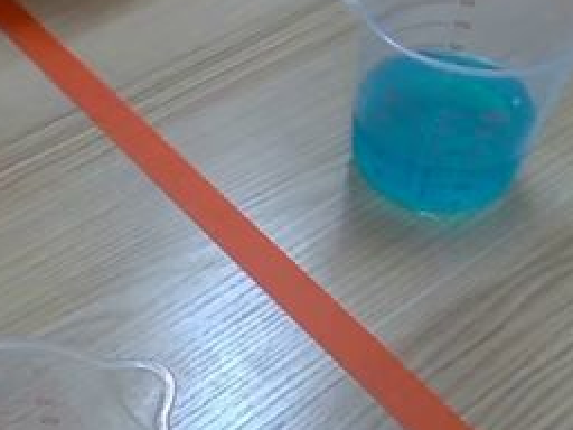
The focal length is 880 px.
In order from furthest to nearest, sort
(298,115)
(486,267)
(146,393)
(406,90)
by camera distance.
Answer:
(298,115) → (486,267) → (406,90) → (146,393)

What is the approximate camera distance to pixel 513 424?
33.1 centimetres

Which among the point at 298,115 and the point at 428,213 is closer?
the point at 428,213

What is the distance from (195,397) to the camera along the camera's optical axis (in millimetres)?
329

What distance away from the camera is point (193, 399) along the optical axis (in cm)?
32.9

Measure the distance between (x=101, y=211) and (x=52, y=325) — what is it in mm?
64

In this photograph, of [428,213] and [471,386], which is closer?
[471,386]

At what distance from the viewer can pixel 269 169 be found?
41.4 centimetres

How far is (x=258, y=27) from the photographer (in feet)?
1.591

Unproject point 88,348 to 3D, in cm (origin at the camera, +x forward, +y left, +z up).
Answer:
(34.1, 7.9, -5.3)

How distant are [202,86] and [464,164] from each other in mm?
143

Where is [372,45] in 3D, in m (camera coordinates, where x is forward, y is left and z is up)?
(0.360, -0.032, 0.064)

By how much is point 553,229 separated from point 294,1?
194mm

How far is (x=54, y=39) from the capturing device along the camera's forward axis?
47.0cm

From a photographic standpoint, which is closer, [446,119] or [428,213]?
[446,119]

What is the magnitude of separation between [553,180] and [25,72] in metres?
0.261

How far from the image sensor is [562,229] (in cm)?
40.0

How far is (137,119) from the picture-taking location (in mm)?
432

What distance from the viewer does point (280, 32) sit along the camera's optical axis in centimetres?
48.3

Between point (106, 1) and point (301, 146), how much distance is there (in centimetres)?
15.1

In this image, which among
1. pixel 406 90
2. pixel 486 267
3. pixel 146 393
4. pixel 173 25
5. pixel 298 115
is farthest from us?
pixel 173 25

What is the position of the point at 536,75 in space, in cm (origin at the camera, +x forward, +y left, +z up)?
(34.3, -9.0, 5.0)

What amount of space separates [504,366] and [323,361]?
2.78 inches
